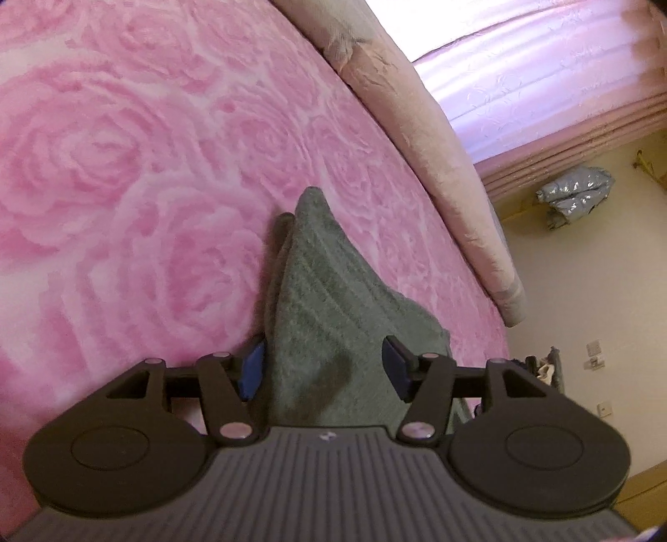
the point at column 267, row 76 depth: 0.265 metres.
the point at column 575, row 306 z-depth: 1.543 metres.
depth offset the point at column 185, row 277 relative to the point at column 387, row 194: -0.308 metres.
